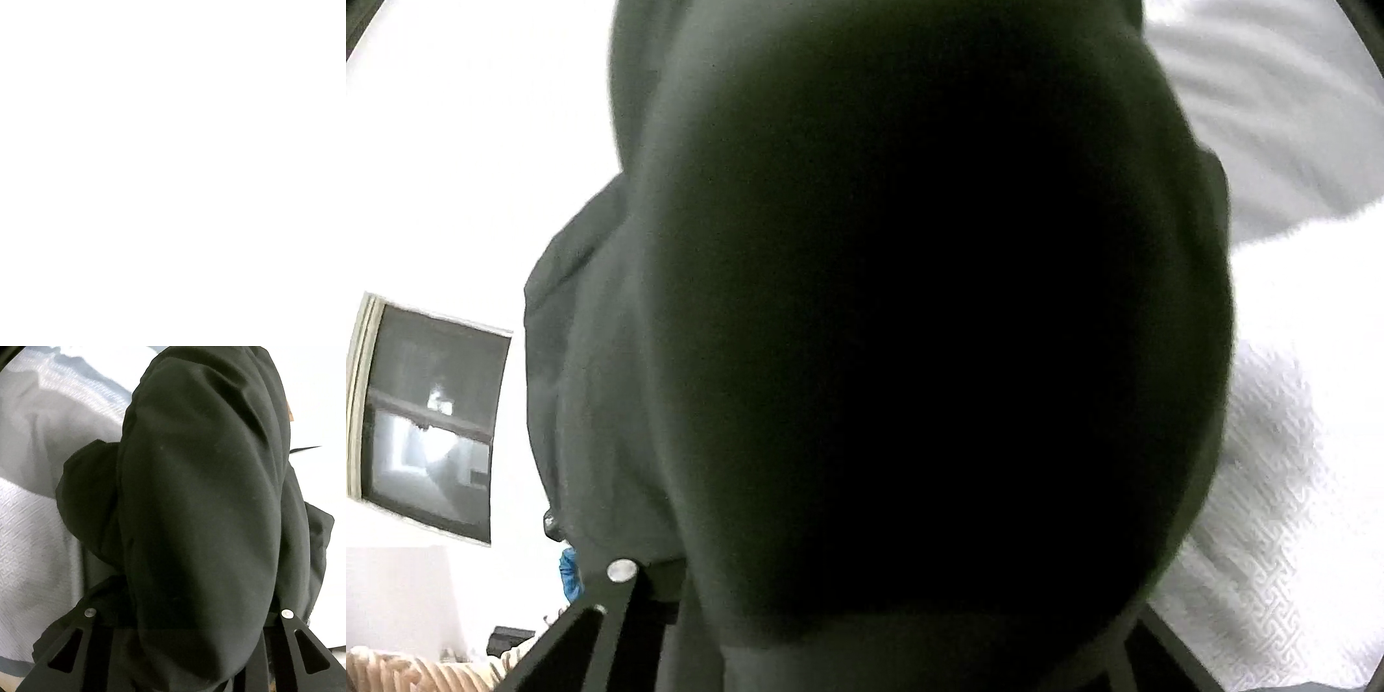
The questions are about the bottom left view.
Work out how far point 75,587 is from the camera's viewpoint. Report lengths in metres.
0.120 metres
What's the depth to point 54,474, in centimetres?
12.2 centimetres
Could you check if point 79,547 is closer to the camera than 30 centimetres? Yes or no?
yes
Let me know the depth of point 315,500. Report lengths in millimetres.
1124 millimetres
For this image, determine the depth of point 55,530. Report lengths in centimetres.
11.9 centimetres
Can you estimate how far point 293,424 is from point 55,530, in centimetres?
193.6 centimetres
